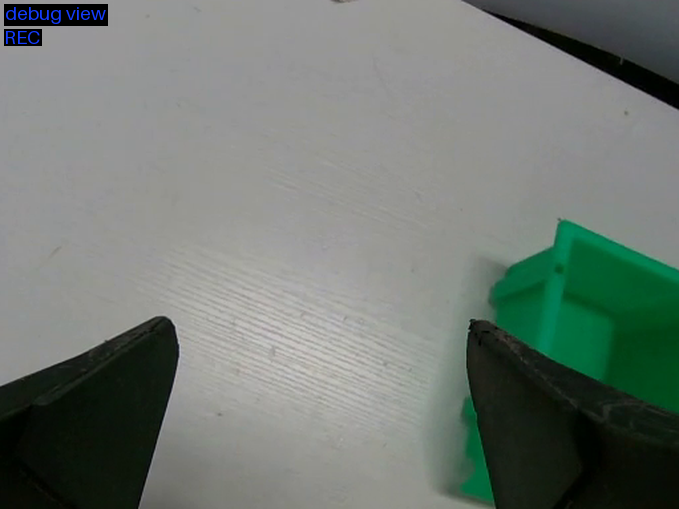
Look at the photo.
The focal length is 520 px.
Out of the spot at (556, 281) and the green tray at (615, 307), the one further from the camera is the green tray at (615, 307).
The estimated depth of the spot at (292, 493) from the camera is 322 mm.
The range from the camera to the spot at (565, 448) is 84 mm.
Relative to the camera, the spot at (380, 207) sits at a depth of 395 mm.
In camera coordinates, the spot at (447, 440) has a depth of 355 mm.
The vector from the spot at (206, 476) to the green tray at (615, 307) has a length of 321 mm.
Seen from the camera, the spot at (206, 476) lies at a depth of 313 mm.
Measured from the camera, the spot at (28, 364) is 309 mm away.
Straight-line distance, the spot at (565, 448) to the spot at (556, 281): 256 mm.
